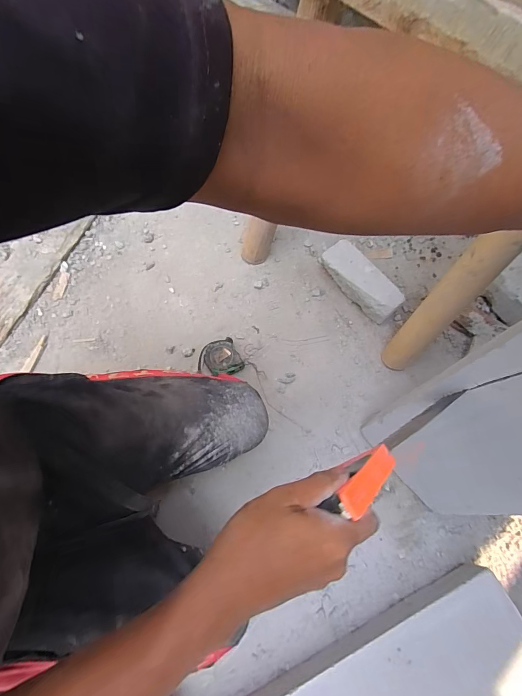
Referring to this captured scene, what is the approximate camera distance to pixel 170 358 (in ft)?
2.59

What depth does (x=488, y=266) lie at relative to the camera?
0.54 metres

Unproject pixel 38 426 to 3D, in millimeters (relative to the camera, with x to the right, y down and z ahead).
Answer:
(-271, 96, 432)

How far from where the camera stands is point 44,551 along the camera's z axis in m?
0.41

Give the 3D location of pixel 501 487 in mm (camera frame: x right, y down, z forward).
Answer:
(324, 188, 479)

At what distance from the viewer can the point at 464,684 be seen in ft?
1.72

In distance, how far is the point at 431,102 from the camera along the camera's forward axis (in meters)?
0.14

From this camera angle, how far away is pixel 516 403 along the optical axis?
1.257 ft

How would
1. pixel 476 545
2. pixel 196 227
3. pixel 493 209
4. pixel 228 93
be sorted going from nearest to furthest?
1. pixel 228 93
2. pixel 493 209
3. pixel 476 545
4. pixel 196 227

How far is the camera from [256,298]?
846 mm

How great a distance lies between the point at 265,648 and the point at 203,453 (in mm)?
371

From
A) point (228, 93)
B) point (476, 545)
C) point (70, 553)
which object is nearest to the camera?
point (228, 93)

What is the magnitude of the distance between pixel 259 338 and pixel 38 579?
0.56 m

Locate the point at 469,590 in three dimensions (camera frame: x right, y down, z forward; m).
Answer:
(0.335, 0.389, 0.571)

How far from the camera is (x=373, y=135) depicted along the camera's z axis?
0.488 ft

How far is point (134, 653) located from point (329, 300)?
748mm

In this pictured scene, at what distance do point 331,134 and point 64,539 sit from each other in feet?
1.65

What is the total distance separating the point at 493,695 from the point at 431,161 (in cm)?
73.9

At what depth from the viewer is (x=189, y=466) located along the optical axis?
0.54 metres

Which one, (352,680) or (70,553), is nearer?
(70,553)

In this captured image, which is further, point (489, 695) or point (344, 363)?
point (344, 363)

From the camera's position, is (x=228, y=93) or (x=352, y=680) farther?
(x=352, y=680)

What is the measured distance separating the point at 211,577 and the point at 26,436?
310 mm
